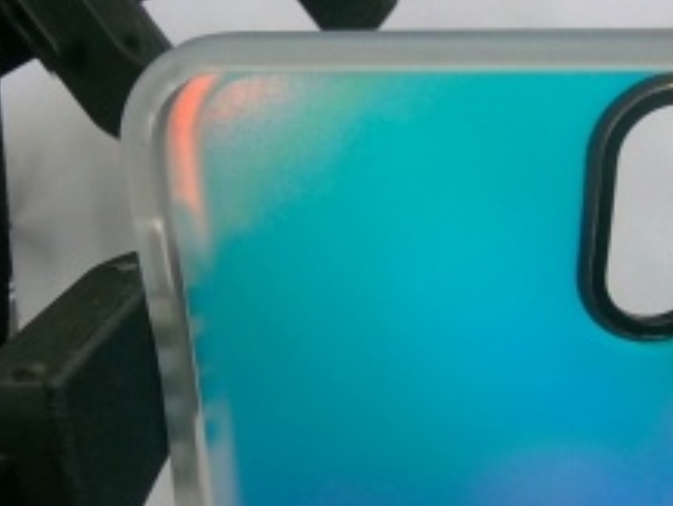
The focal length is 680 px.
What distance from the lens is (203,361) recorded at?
0.08 meters

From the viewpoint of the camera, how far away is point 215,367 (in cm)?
7.7

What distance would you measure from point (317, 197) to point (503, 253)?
0.02 metres

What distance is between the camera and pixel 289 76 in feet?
0.22

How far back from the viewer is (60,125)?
41.5cm

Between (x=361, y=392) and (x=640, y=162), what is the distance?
23.1 cm

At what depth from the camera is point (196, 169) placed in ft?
0.23

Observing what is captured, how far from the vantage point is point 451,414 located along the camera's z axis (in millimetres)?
74

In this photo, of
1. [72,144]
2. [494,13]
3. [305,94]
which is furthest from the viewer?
[72,144]

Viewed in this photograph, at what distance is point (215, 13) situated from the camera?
43.1cm

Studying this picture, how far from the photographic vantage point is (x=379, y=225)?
0.234ft

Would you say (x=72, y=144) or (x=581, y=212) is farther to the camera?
(x=72, y=144)

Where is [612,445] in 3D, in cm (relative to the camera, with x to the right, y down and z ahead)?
(3.1, 2.2, 7.3)

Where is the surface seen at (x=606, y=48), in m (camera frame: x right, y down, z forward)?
(0.027, -0.020, 0.066)

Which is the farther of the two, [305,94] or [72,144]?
[72,144]

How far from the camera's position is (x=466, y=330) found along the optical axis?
7.2 centimetres

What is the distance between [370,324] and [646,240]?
0.20 m

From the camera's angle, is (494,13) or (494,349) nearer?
(494,349)

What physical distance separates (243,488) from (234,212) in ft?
0.11

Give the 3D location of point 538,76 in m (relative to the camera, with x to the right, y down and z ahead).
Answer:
(0.020, -0.018, 0.068)

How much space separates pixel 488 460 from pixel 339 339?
0.02m

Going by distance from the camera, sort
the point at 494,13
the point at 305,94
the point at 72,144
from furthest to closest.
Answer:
the point at 72,144 > the point at 494,13 > the point at 305,94
